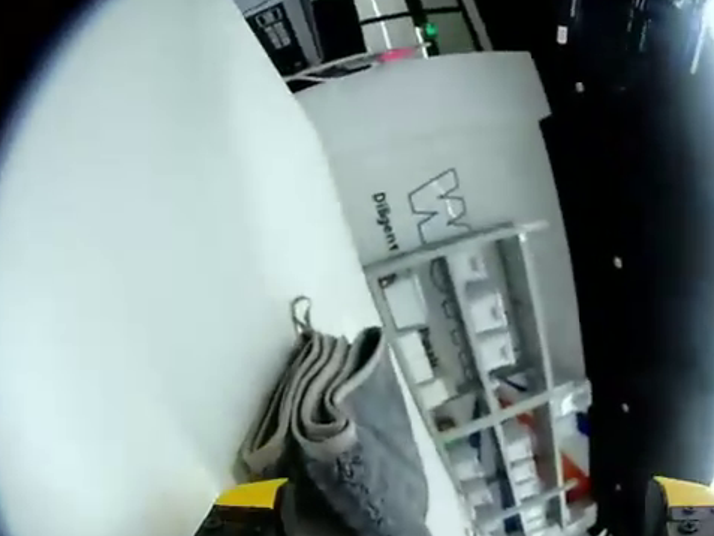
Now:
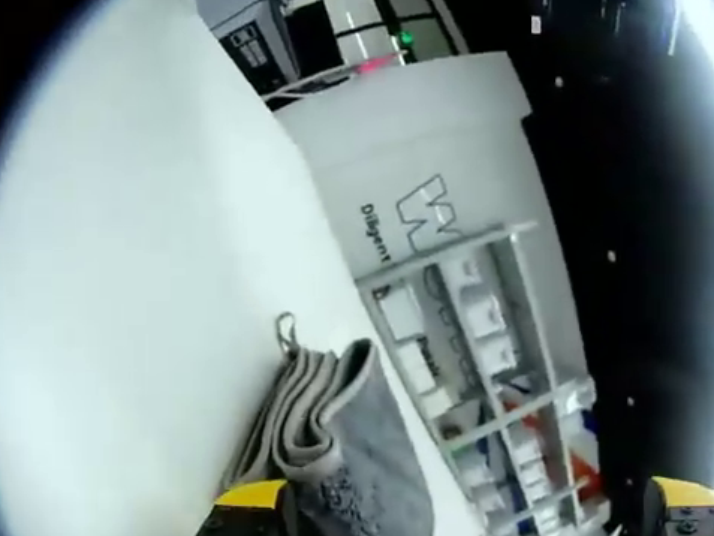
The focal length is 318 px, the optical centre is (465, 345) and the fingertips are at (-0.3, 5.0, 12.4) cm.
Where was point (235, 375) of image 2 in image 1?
[251, 356]
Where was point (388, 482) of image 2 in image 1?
[391, 463]
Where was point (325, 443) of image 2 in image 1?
[341, 421]
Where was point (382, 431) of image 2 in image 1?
[388, 416]
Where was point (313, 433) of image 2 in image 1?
[328, 412]
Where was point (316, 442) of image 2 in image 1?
[331, 420]
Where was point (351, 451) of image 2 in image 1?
[362, 431]
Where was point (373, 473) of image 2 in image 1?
[380, 453]
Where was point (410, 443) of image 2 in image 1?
[411, 430]
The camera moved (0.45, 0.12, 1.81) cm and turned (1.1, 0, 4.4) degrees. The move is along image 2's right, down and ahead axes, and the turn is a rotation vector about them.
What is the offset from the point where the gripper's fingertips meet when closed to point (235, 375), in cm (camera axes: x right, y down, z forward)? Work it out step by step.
Same point in image 1: (251, 356)
Lens distortion: too large to triangulate
Depth ≈ 16.4 cm
Right of the camera ≈ -14.7 cm
Down from the camera ≈ 1.9 cm
Offset = (right, down, depth) - fingertips = (-14.7, 1.9, 16.4) - (-0.3, 5.0, 12.4) = (-14.4, -3.1, 4.0) cm
Would closing now pinch that exact spot? no
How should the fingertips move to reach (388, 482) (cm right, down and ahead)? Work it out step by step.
Same point in image 1: (391, 463)
Lens distortion: too large to triangulate
Depth ≈ 18.9 cm
Right of the camera ≈ -5.0 cm
Down from the camera ≈ 8.9 cm
Offset = (right, down, depth) - fingertips = (-5.0, 8.9, 18.9) - (-0.3, 5.0, 12.4) = (-4.7, 3.9, 6.5) cm
Would closing now pinch that exact spot? no
